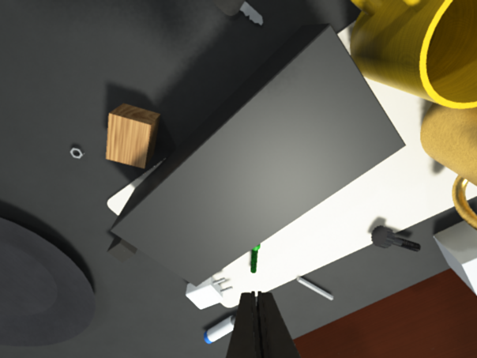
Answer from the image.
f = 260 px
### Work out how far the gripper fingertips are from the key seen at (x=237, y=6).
19.8 cm.

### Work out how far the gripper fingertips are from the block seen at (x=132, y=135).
16.2 cm.

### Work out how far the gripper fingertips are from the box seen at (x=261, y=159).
9.8 cm.

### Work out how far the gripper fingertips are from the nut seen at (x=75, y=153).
22.7 cm.

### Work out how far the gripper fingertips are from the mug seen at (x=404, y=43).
15.3 cm.

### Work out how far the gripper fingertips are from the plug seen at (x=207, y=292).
23.5 cm.

